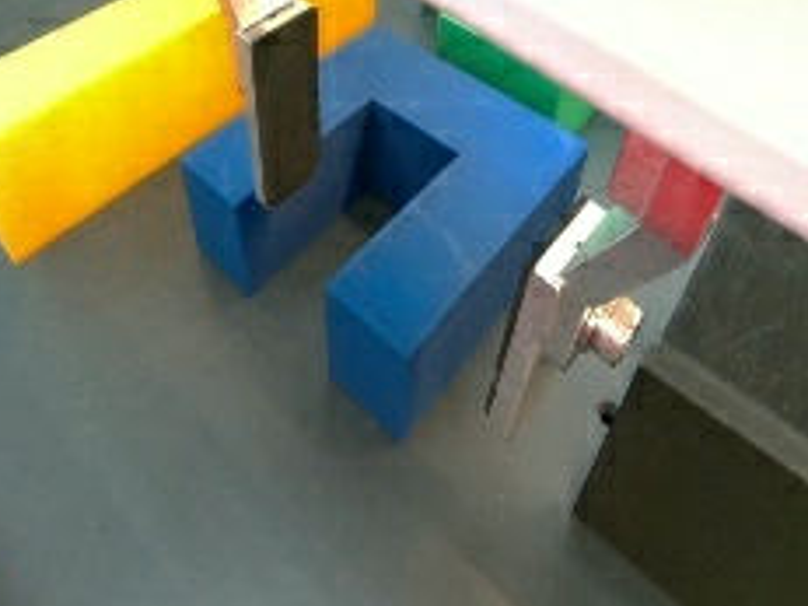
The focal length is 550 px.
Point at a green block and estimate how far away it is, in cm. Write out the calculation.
Location: (459, 43)
Edge pixels: (437, 31), (587, 121)
Span in pixels = sqrt((587 - 437)^2 + (121 - 31)^2) = 175 px
Real span ≈ 7.2 cm
Depth = focal length * real span / span in pixels = 550 * 7.2 / 175 = 22.6 cm
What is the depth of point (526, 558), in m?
0.147
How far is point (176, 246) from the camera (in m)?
0.208
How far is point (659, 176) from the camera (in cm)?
9.0
